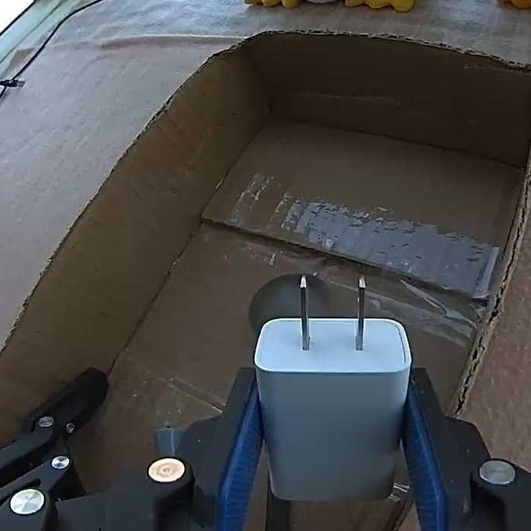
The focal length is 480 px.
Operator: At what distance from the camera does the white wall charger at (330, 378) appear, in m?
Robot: ~0.100 m
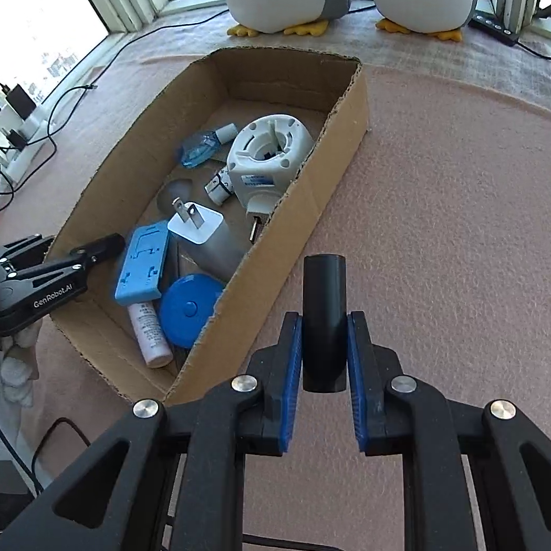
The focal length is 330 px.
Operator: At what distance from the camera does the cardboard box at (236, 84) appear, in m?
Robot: ~0.288 m
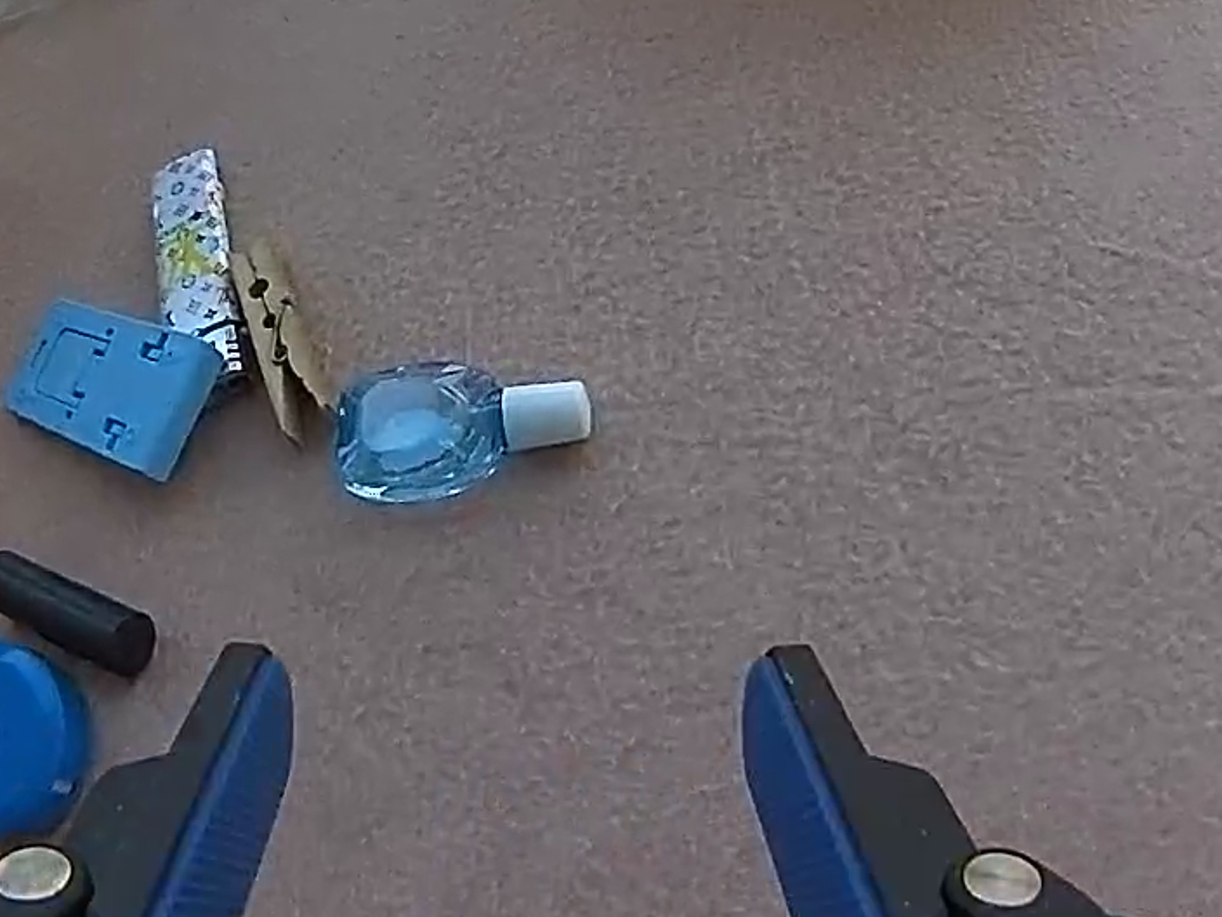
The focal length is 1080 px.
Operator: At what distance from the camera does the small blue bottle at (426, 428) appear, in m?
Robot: ~0.230 m
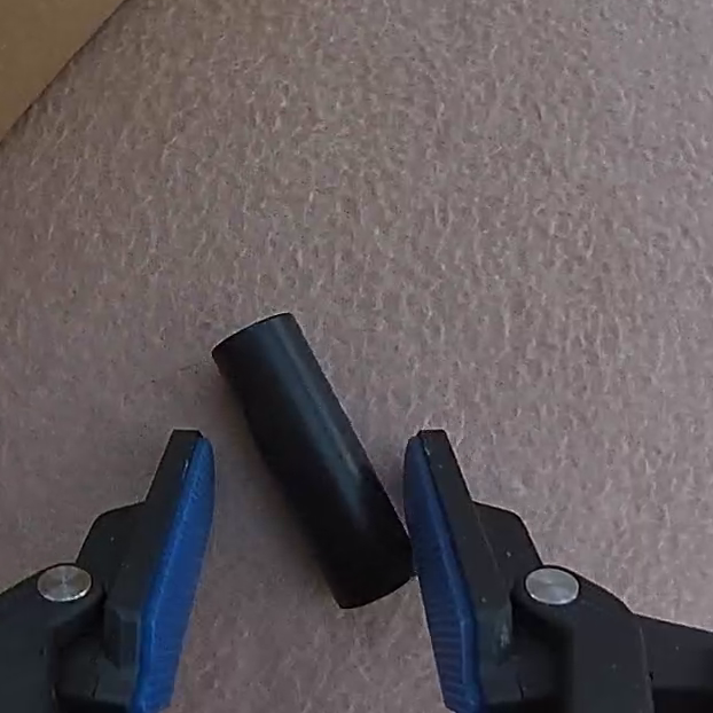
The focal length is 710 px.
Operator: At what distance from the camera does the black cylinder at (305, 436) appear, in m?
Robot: ~0.116 m
